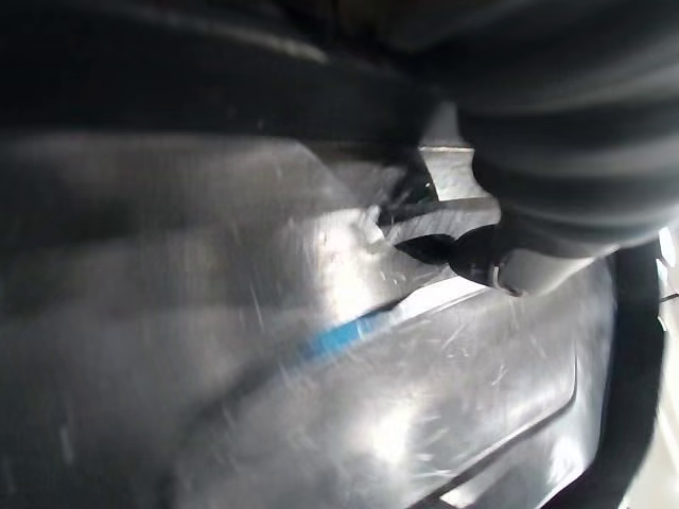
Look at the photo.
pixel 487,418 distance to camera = 12 cm
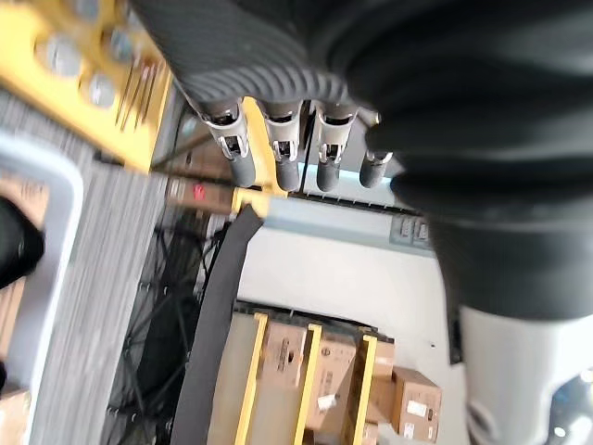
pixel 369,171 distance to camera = 15 cm
